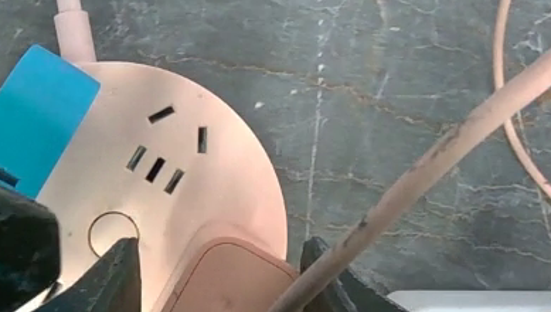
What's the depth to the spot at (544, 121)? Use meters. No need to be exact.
0.22 m
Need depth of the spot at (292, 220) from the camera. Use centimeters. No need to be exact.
21 cm
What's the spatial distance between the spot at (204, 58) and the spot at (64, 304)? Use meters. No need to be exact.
0.12 m
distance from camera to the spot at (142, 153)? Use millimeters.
168 mm
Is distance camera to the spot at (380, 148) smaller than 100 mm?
No
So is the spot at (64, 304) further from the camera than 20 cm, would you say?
No
